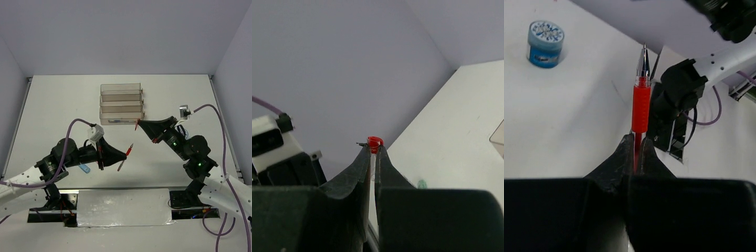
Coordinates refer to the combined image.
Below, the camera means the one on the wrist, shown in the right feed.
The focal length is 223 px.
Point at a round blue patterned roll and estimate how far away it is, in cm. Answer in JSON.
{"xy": [545, 43], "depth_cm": 41.3}
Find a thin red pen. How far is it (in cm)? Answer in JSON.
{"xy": [641, 108], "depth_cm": 13.4}
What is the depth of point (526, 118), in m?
0.38
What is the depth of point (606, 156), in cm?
41.8
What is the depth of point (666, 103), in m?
0.48
